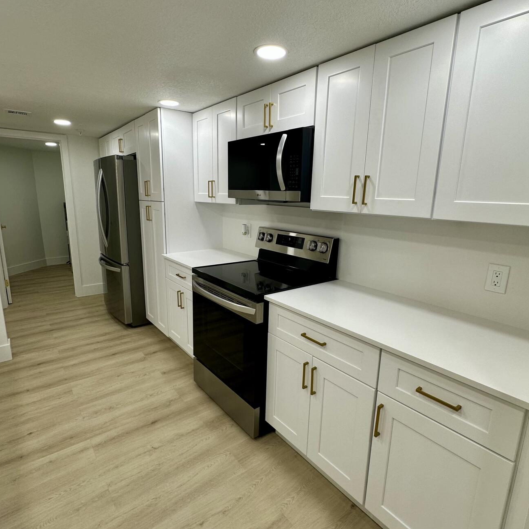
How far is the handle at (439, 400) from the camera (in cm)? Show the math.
Edges: (415, 388), (461, 410)
True span: about 17.5 cm
Apparent span = sqrt((461 - 415)^2 + (410 - 388)^2) = 51 px
Focal length: about 330 px
Distance from the camera = focal length * true span / apparent span = 330 * 17.5 / 51 = 113.2 cm
